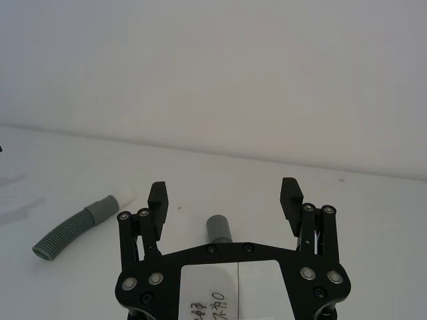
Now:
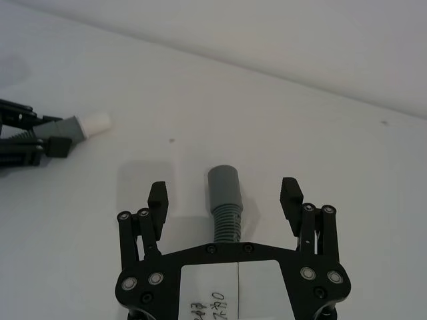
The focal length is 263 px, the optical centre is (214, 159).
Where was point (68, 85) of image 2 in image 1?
[104, 177]
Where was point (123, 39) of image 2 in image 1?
[141, 144]
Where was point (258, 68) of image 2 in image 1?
[240, 153]
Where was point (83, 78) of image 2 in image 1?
[115, 172]
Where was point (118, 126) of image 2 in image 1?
[140, 200]
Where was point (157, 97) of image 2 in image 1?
[167, 179]
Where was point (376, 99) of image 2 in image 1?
[332, 165]
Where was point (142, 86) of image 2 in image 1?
[156, 173]
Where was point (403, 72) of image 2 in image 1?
[342, 143]
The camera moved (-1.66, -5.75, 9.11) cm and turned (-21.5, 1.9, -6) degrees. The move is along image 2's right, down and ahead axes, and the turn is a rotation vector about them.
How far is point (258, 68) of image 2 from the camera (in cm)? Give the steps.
Same point in image 1: (240, 153)
Lens distortion: small
Without the rotation = (240, 153) rotated by (21.5, -1.9, 6) degrees = (239, 51)
Shift in x = 239 - 258 = -19 px
Pixels from centre = 239 - 214 = 25 px
Depth = (focal length · move right - pixels from centre · move ahead) / shift = (263 · (-1.66) - 25 · 9.11) / (-19) = (-436.58 - 227.75) / (-19) = -664.33 / (-19) = 35.0 cm
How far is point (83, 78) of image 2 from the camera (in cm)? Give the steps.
Same point in image 1: (115, 172)
Lens distortion: small
Without the rotation = (115, 172) rotated by (21.5, -1.9, 6) degrees = (103, 58)
Shift in x = 103 - 83 = 20 px
Pixels from centre = 103 - 214 = -111 px
Depth = (focal length · move right - pixels from centre · move ahead) / shift = (263 · (-1.66) - (-111) · 9.11) / 20 = (-436.58 - (-1011.21)) / 20 = 574.63 / 20 = 28.7 cm
